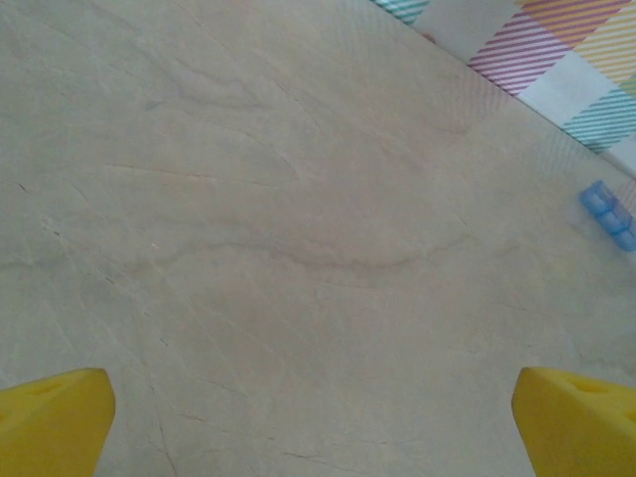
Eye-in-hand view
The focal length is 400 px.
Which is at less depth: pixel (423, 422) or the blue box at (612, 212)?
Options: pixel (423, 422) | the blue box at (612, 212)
pixel (423, 422)
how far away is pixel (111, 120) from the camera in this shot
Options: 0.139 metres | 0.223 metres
0.223 metres
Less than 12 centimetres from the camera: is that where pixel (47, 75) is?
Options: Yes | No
No
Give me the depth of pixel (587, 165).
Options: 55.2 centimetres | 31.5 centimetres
55.2 centimetres
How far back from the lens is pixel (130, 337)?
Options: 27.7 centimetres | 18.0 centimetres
18.0 centimetres
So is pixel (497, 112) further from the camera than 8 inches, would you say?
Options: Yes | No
Yes
